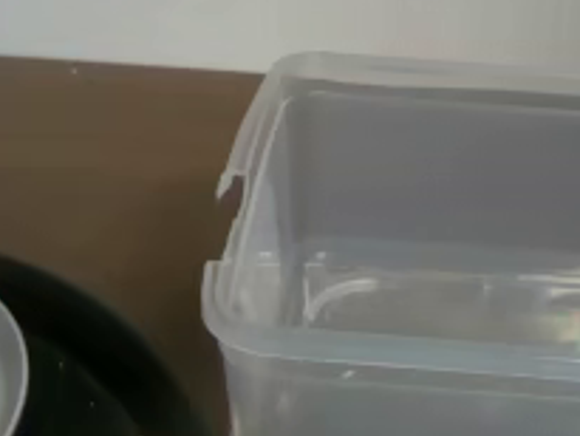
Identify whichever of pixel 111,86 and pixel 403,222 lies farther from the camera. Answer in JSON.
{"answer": "pixel 111,86"}
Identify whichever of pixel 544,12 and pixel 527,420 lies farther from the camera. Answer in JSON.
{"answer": "pixel 544,12"}
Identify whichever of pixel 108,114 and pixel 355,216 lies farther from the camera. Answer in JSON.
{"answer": "pixel 108,114"}
